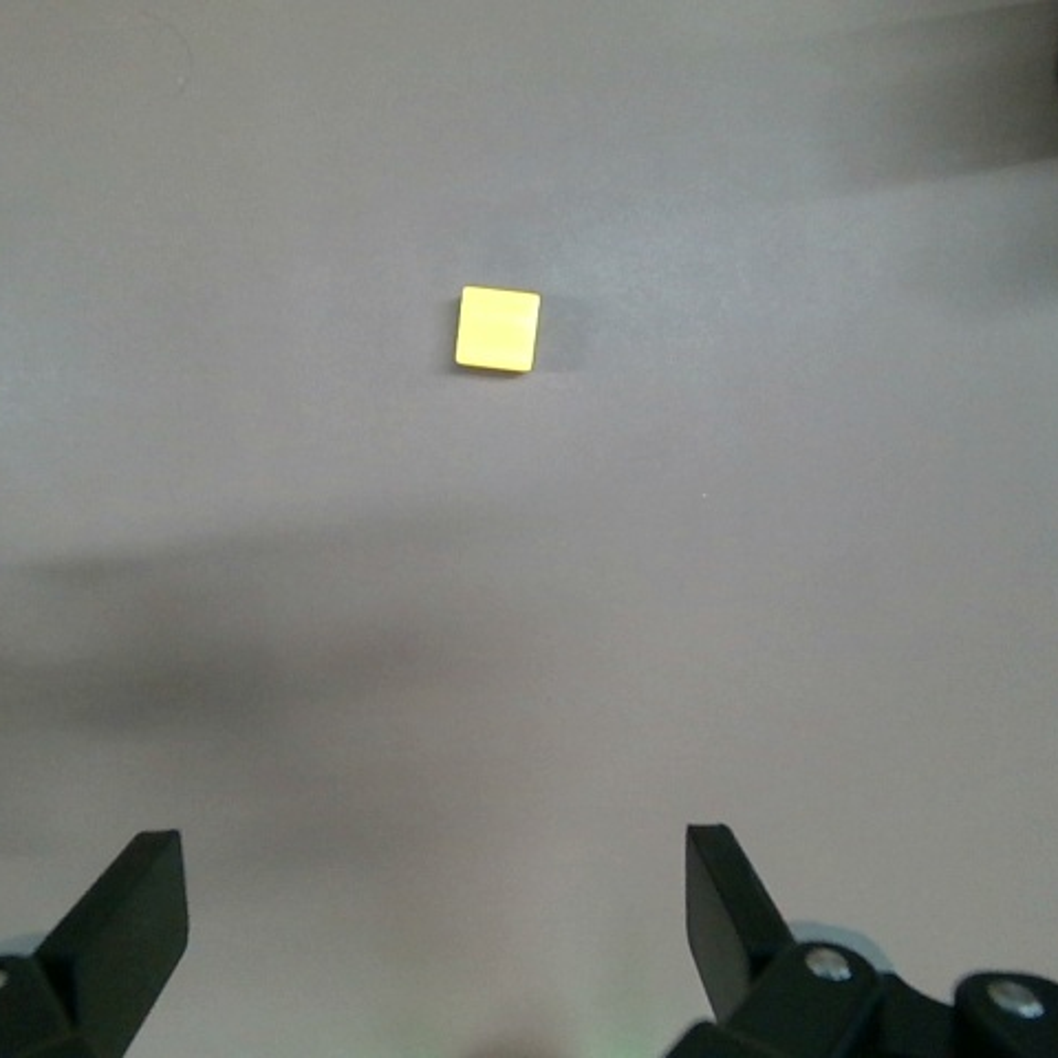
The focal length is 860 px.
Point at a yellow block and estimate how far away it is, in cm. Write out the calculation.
Position in the image: (494, 320)
Endpoints: (493, 369), (501, 290)
Apparent span = √((501 - 493)² + (369 - 290)²) = 79 px
Real span ≈ 5.0 cm
Depth = focal length × real span / apparent span = 860 × 5.0 / 79 = 54.4 cm
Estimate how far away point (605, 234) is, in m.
0.577
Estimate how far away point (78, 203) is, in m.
0.575
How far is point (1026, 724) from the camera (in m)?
0.635
